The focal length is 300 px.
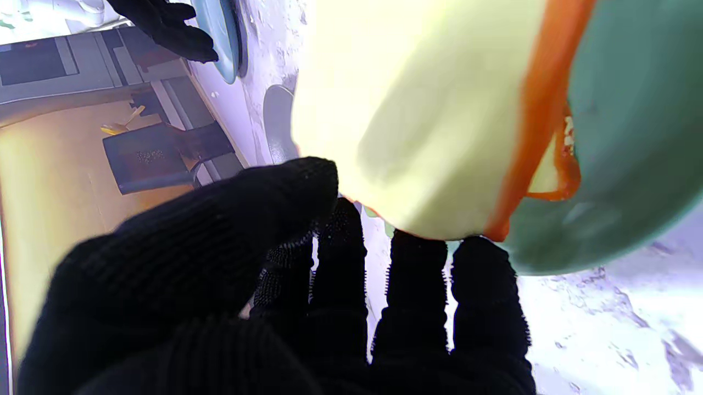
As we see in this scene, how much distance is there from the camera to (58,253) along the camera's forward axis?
22.00 inches

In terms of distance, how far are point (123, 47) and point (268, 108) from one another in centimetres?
92.6

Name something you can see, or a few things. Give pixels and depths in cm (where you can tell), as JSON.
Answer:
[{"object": "green plate", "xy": [637, 137], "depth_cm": 9.4}, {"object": "bread", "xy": [417, 116]}]

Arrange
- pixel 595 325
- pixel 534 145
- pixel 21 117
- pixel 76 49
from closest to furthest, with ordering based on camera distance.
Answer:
pixel 534 145
pixel 595 325
pixel 21 117
pixel 76 49

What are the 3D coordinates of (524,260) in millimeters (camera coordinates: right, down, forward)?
(78, 23, 126)

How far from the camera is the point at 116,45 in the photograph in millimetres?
944

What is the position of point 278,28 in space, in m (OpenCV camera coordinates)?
(-0.063, -0.180, 0.304)

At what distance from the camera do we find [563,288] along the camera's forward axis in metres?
0.14

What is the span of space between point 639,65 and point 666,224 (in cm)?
4.8

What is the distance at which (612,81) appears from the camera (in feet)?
0.31

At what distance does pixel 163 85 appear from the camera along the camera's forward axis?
0.88 m

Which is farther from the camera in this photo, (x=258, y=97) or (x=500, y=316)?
(x=258, y=97)

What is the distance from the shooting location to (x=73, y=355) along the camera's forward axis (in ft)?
0.14

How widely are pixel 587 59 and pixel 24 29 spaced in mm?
3251

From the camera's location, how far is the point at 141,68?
904 mm

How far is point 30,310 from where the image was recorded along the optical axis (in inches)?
19.71

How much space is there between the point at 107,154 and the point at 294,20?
2.174 ft

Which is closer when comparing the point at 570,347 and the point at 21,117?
the point at 570,347
